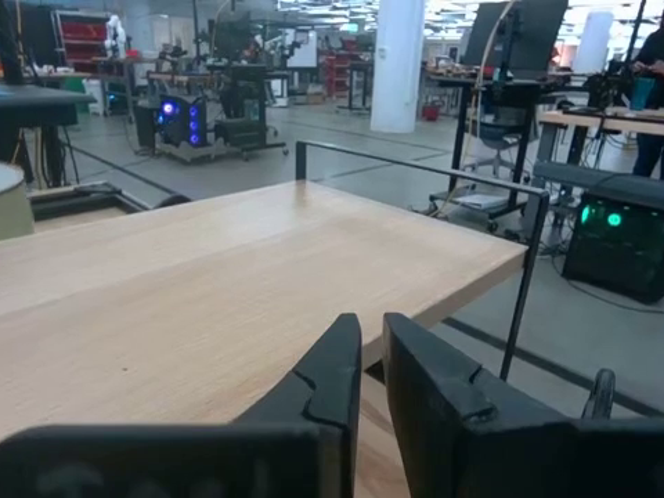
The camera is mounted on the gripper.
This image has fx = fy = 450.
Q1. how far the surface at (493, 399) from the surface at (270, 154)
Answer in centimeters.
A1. 458.4 cm

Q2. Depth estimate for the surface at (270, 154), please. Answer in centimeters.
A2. 450.0 cm

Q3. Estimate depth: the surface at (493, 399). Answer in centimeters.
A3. 6.5 cm

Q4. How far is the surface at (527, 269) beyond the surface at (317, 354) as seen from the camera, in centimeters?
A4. 17.6 cm

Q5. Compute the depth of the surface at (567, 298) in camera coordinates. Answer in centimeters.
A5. 223.3 cm

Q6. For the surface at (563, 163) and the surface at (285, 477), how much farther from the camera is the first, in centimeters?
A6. 245.2 cm

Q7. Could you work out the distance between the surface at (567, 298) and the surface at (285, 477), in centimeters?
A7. 250.1 cm

